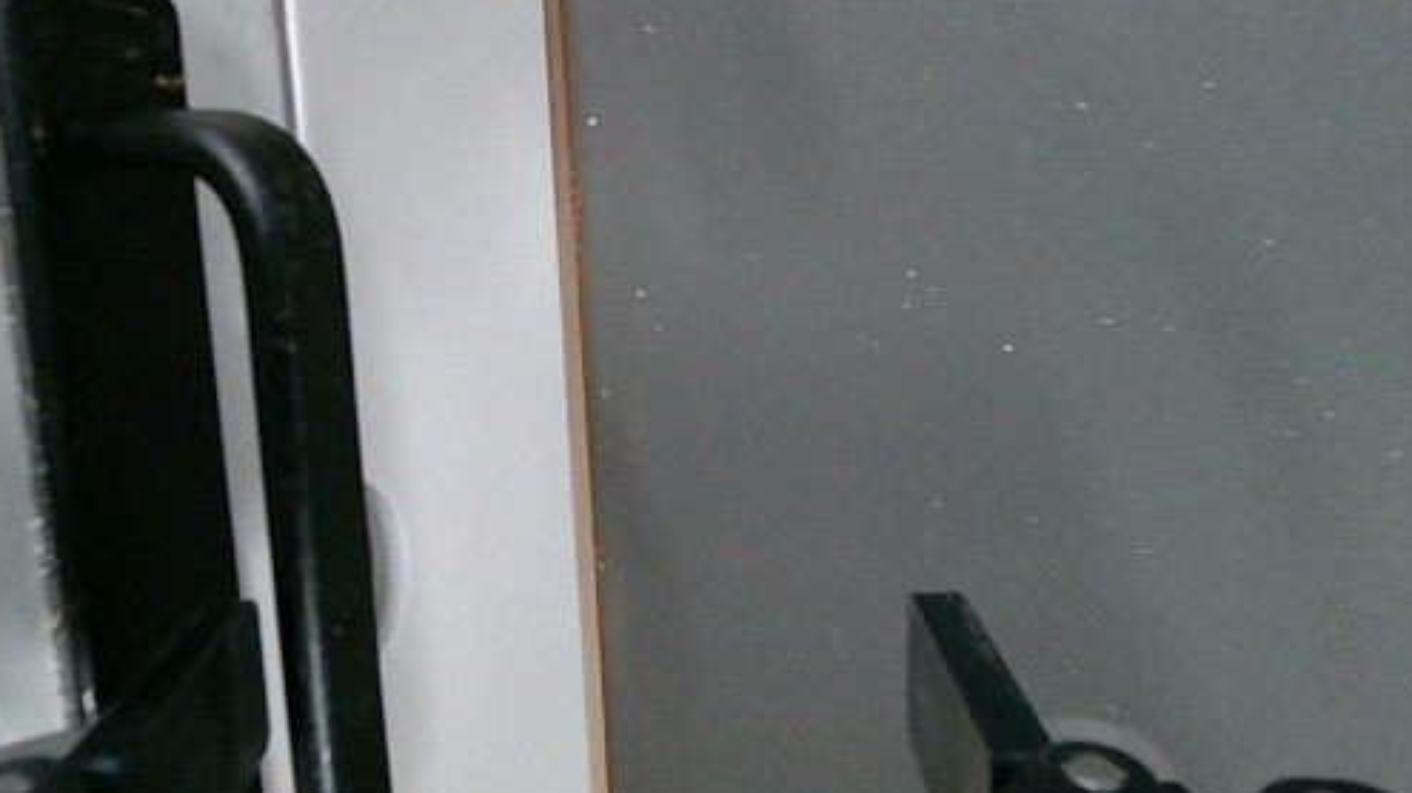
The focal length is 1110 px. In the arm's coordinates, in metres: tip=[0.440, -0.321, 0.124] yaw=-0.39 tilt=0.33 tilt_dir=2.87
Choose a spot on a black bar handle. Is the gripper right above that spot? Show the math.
Black bar handle: at (295, 497)
Spot straight below the gripper: (786, 426)
Gap right in the image ≈ -0.025 m
Gap up in the image ≈ 0.035 m (as if seen from straight overhead; perspective puts the point's pixel below the landing spot)
Image right, in the arm's axes = (cos(yaw), sin(yaw)) = (cos(-0.39), sin(-0.39)) = (0.925, -0.380)
Image up, in the arm's axes = (-sin(yaw), cos(yaw)) = (0.380, 0.925)
Move = gap right * image right + gap up * image up = -0.025 * (0.925, -0.380) + 0.035 * (0.380, 0.925) = (-0.010, 0.042) m
New position = tip + move = (0.440, -0.321) + (-0.010, 0.042) = (0.430, -0.279) m
Length of the move = sqrt((-0.010)^2 + 0.042^2) = 0.043 m
Lined up (within 0.02 m)? 0.043 >= 0.02, so no
